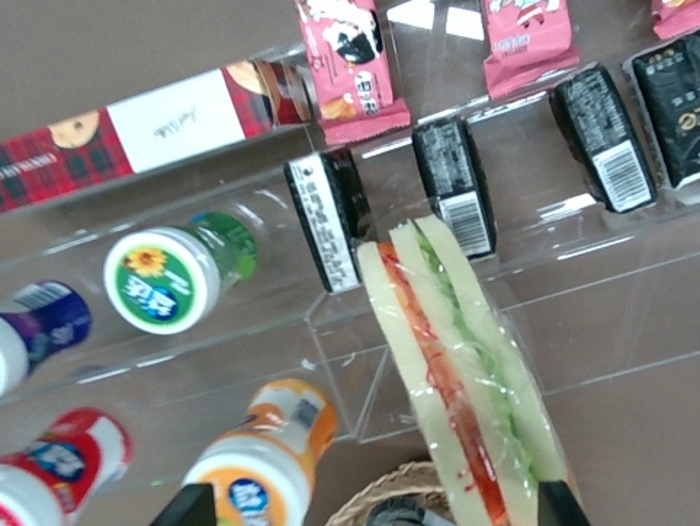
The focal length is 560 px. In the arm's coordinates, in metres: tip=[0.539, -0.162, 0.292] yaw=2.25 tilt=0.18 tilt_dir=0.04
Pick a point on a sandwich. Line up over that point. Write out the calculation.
Sandwich: pixel (462, 381)
Spot straight below the gripper: (417, 363)
Error right in the image ≈ 0.020 m
Error up in the image ≈ -0.004 m
Image right, in the arm's axes = (cos(yaw), sin(yaw)) = (cos(2.25), sin(2.25)) = (-0.628, 0.778)
Image up, in the arm's axes = (-sin(yaw), cos(yaw)) = (-0.778, -0.628)
Move = error right × image right + error up × image up = 0.020 × (-0.628, 0.778) + (-0.004) × (-0.778, -0.628) = (-0.009, 0.018) m
New position = tip + move = (0.539, -0.162) + (-0.009, 0.018) = (0.530, -0.144) m
Distance to move = √((-0.009)² + 0.018²) = 0.02012 m
Lined up already (within 0.02 m)? 0.02012 ≥ 0.02, so no
